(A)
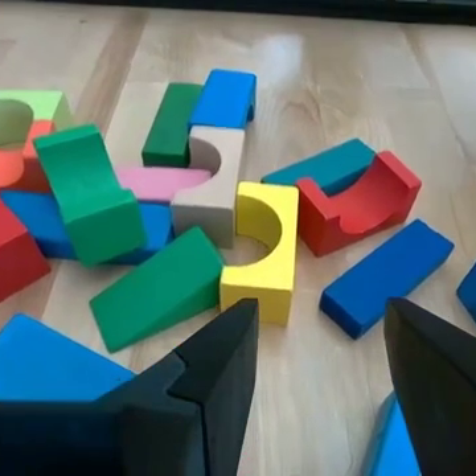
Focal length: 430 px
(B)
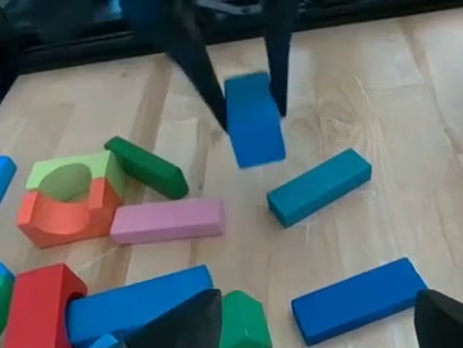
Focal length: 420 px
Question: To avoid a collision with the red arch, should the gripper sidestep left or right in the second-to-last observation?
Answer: Left.

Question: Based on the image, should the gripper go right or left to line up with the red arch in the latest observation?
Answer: Left.

